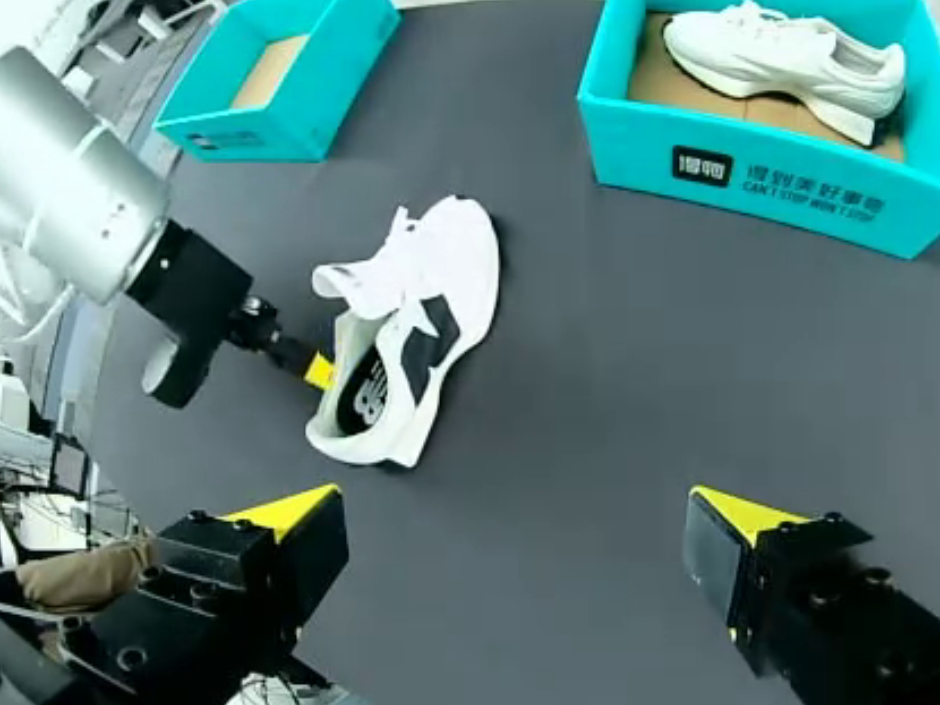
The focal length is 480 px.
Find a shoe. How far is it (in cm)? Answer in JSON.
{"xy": [420, 298], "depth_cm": 44.5}
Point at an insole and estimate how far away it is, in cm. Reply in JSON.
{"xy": [363, 393], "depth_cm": 45.5}
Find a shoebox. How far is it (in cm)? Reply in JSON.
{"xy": [667, 137], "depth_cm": 37.7}
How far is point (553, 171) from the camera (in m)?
0.51
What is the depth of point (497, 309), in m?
0.49
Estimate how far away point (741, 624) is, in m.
0.08
